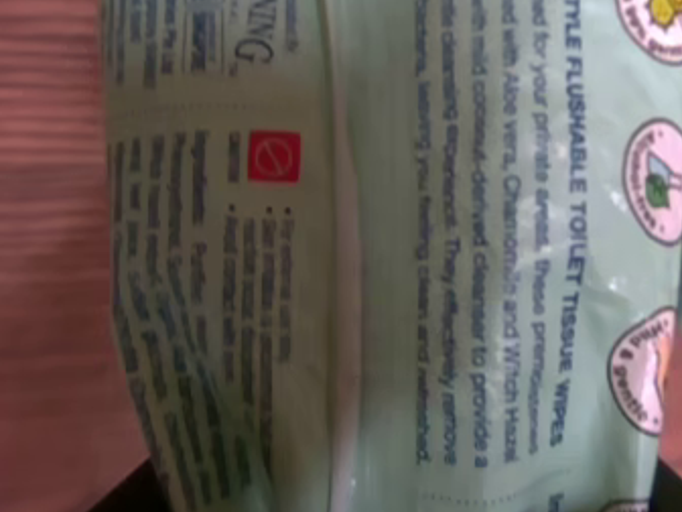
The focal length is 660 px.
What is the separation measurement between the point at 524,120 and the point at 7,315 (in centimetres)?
15.8

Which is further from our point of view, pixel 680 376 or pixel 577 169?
pixel 680 376

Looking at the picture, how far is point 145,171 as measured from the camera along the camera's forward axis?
71mm

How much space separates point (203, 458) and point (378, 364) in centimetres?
2.0

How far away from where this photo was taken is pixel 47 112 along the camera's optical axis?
16.5cm

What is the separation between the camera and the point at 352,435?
0.221 feet

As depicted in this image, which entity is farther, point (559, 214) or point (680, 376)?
point (680, 376)

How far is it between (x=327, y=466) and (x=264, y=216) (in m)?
0.03

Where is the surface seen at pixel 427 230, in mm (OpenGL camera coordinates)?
(9, 3, -65)

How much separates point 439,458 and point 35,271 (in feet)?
0.46

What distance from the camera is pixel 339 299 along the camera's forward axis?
0.220 feet

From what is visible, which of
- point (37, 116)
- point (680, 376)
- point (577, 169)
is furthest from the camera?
point (680, 376)

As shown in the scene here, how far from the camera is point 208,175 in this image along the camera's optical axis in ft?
0.23

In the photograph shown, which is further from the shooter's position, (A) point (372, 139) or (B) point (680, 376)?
(B) point (680, 376)

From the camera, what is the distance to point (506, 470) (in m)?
0.07

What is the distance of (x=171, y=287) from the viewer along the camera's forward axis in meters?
0.07

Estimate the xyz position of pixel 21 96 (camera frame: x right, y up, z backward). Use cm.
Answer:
(-7.7, 3.9, -16.3)

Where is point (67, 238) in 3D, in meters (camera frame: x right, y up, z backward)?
(-0.070, 0.005, -0.174)

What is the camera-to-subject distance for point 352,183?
0.220ft

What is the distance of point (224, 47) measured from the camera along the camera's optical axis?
6.9 centimetres

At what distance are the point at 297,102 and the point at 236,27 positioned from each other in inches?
0.41

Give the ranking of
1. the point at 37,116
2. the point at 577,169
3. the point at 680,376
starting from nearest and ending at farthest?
the point at 577,169
the point at 37,116
the point at 680,376
